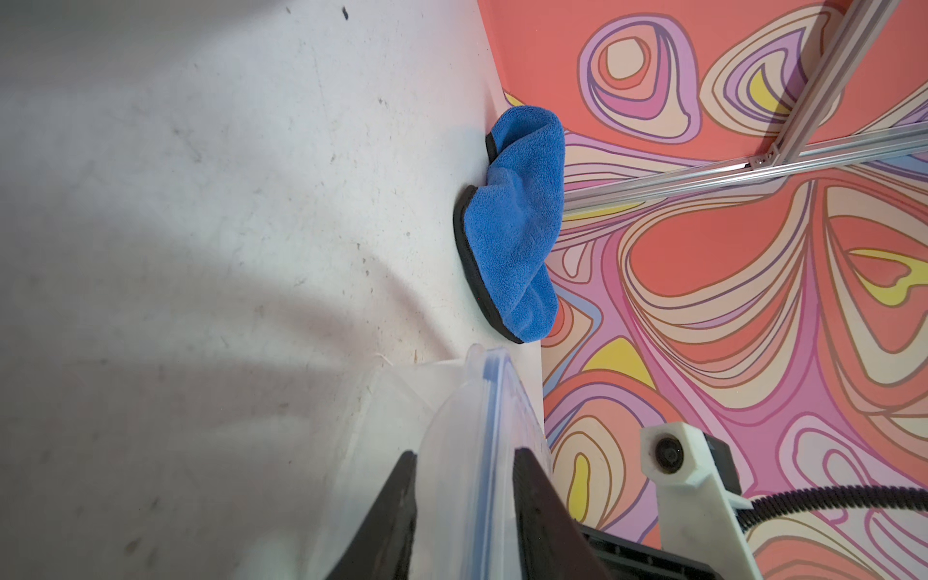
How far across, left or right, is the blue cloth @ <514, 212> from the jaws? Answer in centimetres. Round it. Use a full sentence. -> The left/right displacement of the blue cloth @ <514, 212> relative to the tool tip is 5 centimetres to the right.
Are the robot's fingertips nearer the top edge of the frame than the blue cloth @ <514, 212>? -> No.
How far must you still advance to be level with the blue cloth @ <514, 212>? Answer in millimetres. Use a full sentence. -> Moving straight along its axis, the tool tip reaches the level of the blue cloth @ <514, 212> after 242 millimetres.
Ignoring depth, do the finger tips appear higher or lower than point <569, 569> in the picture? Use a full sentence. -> The finger tips are higher in the picture.
